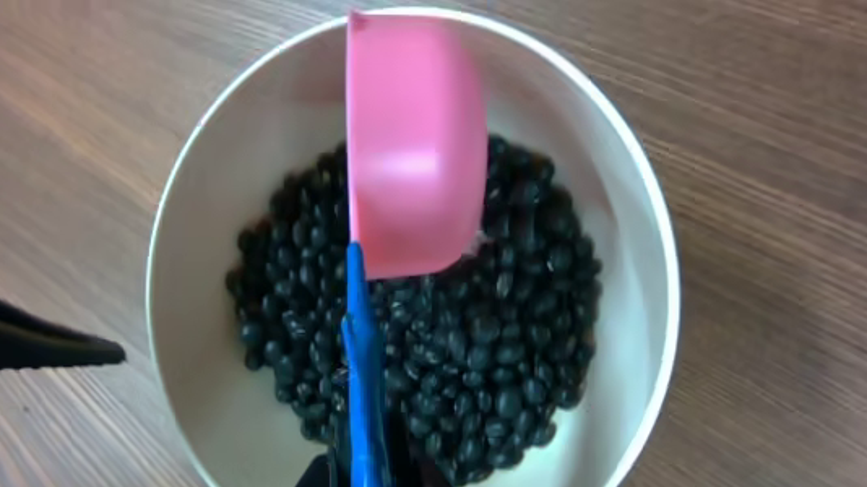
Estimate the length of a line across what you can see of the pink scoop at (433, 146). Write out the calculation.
True size ≈ 3.7 cm
Endpoints: (348, 146), (486, 146)
Apparent size = 486 - 348 = 138 px
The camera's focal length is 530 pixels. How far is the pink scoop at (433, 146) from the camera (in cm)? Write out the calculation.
Depth = focal length · true size / apparent size = 530 · 3.7 / 138 = 14.2 cm
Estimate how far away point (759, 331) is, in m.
0.197
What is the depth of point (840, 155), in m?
0.187
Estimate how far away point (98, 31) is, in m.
0.354
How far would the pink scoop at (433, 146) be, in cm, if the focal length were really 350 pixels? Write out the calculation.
Depth = focal length · true size / apparent size = 350 · 3.7 / 138 = 9.4 cm
